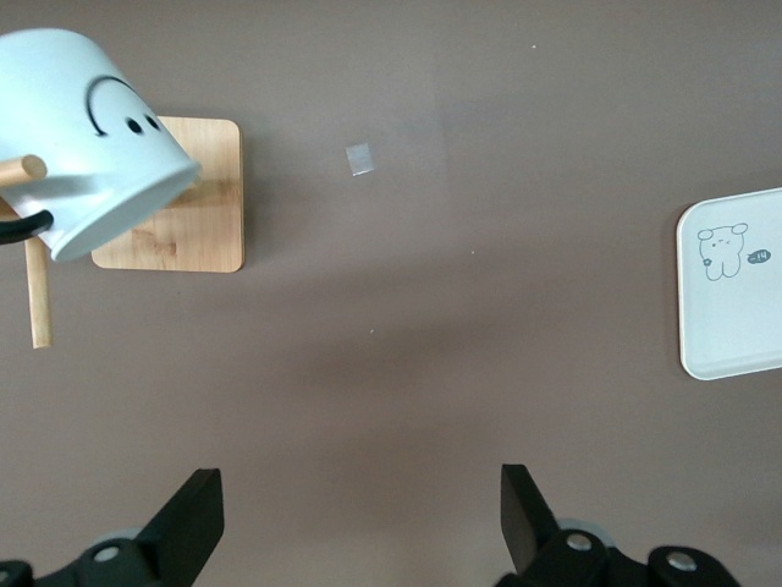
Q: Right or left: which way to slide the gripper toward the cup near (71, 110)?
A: Left.
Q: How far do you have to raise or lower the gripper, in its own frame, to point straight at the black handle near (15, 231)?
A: 89 mm up.
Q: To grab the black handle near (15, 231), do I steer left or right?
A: Left.
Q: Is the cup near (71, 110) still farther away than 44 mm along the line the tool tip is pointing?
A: Yep.
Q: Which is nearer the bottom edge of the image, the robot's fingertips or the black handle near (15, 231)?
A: The robot's fingertips.
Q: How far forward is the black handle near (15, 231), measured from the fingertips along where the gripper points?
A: About 68 mm.
